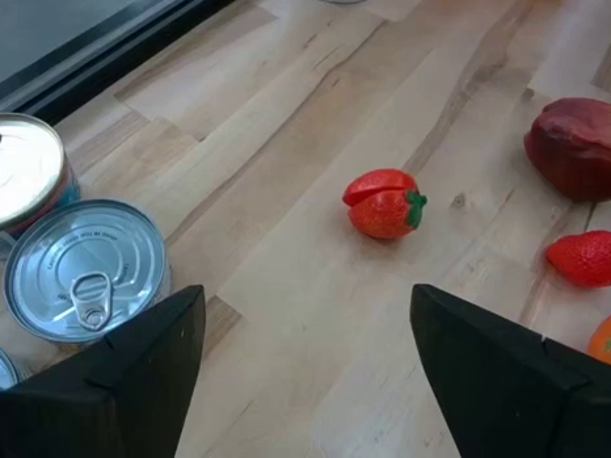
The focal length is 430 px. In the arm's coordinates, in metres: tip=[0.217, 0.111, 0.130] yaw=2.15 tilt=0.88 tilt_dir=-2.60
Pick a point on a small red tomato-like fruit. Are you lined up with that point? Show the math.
Small red tomato-like fruit: at (383, 204)
Going straight down, the gripper lands at: (279, 394)
Error right in the image: about 0.062 m
Error up in the image: about 0.104 m
Image right, in the arm's axes = (cos(yaw), sin(yaw)) = (cos(2.15), sin(2.15)) = (-0.547, 0.837)
Image up, in the arm's axes = (-sin(yaw), cos(yaw)) = (-0.837, -0.547)
Move = error right * image right + error up * image up = 0.062 * (-0.547, 0.837) + 0.104 * (-0.837, -0.547) = (-0.121, -0.005) m
New position = tip + move = (0.217, 0.111) + (-0.121, -0.005) = (0.096, 0.106) m
Distance to move = sqrt((-0.121)^2 + (-0.005)^2) = 0.121 m
Lined up (within 0.02 m)? 0.121 >= 0.02, so no
